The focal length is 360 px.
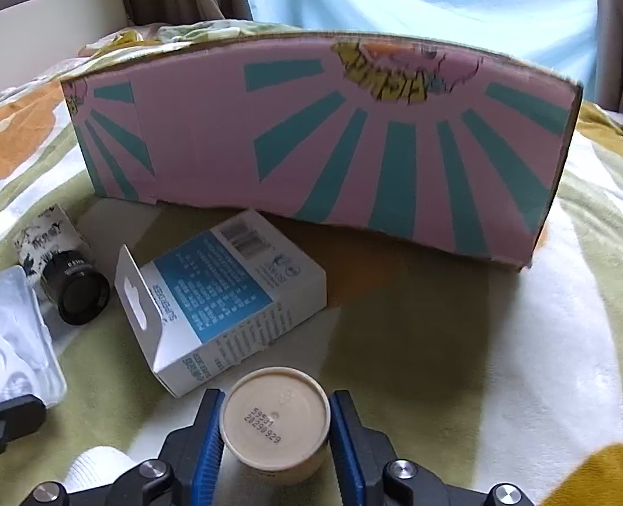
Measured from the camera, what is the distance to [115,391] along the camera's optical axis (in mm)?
139

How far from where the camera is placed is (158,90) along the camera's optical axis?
0.178 metres

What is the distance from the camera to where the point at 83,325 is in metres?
0.169

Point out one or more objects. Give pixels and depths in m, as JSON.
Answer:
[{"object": "black cylinder", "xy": [79, 292], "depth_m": 0.166}, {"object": "round beige tub", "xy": [274, 420], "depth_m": 0.098}]

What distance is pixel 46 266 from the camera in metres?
0.172

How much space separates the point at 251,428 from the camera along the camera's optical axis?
0.096 metres

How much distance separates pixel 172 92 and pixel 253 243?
0.323 feet

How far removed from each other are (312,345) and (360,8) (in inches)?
43.56

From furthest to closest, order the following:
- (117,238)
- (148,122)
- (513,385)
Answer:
1. (117,238)
2. (148,122)
3. (513,385)

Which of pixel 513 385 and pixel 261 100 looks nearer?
pixel 513 385

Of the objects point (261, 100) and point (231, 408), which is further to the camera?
point (261, 100)

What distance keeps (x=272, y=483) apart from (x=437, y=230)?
0.444 ft

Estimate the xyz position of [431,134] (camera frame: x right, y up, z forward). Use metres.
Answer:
(0.054, 0.054, 0.149)

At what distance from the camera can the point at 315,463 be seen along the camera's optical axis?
98 millimetres

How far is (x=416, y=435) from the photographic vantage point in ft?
0.390

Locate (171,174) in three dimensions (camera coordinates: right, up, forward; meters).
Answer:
(-0.087, 0.052, 0.213)

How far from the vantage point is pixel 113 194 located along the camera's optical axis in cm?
24.9

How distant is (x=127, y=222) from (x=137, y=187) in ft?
0.089
